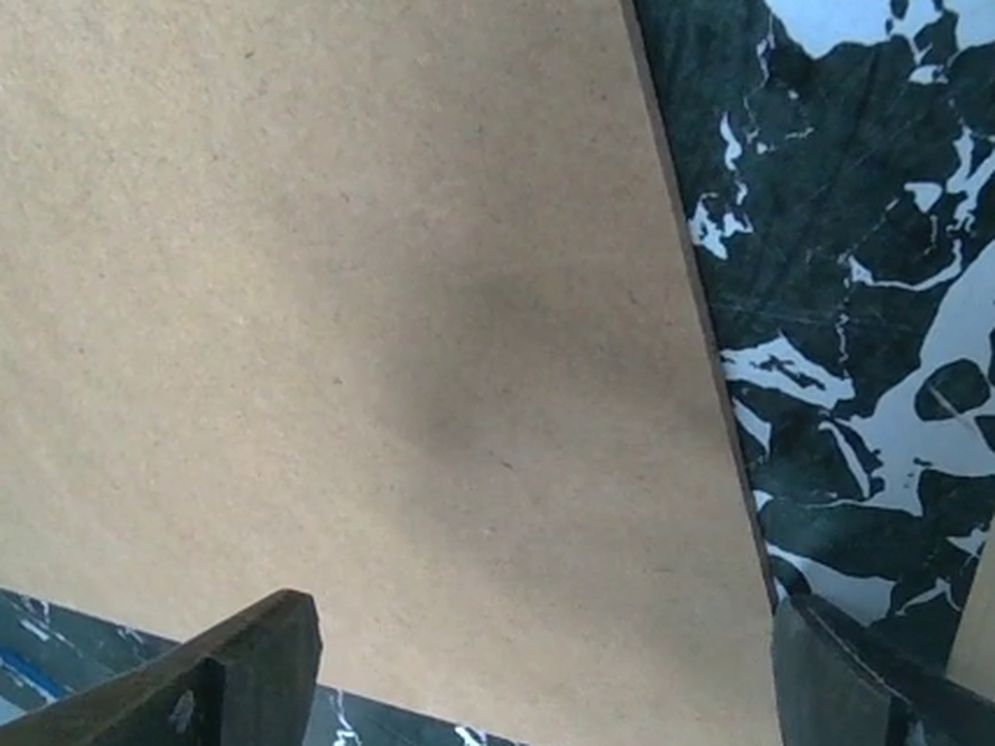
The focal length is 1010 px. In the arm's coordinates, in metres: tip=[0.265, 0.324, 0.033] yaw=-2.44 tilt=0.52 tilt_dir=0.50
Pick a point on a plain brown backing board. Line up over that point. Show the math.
Plain brown backing board: pixel (175, 214)
Going straight down, the gripper lands at: (594, 538)
Error right in the image: about -0.072 m
Error up in the image: about 0.039 m
Image right, in the arm's axes = (cos(yaw), sin(yaw)) = (cos(-2.44), sin(-2.44)) = (-0.764, -0.645)
Image up, in the arm's axes = (-sin(yaw), cos(yaw)) = (0.645, -0.764)
Move = error right * image right + error up * image up = -0.072 * (-0.764, -0.645) + 0.039 * (0.645, -0.764) = (0.080, 0.017) m
New position = tip + move = (0.265, 0.324) + (0.080, 0.017) = (0.345, 0.341) m
Length of the move = sqrt(0.080^2 + 0.017^2) = 0.082 m
Already lined up (within 0.02 m)? 0.082 >= 0.02, so no
